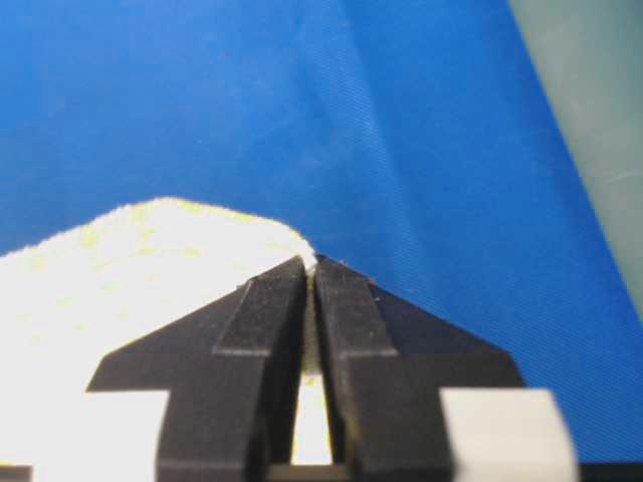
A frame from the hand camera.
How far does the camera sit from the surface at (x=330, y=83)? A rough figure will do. Maybe 290 mm.
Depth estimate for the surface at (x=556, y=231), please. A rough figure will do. I'd estimate 279 mm.
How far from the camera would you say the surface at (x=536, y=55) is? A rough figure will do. Estimated at 310 mm.
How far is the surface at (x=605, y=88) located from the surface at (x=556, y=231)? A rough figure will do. The distance is about 76 mm.
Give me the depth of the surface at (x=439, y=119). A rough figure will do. Estimated at 290 mm.
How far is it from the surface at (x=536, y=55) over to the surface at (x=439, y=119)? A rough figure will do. Straight line: 64 mm.
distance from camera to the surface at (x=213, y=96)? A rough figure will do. Estimated at 283 mm.
